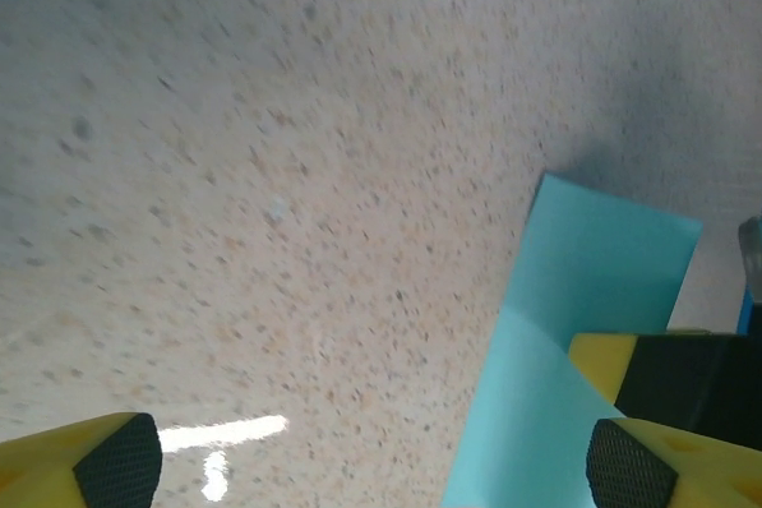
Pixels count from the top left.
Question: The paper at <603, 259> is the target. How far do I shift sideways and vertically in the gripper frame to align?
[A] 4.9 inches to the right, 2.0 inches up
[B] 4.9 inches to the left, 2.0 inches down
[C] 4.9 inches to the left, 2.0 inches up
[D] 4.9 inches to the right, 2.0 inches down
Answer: [D]

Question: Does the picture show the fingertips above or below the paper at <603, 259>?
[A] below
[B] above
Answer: [A]

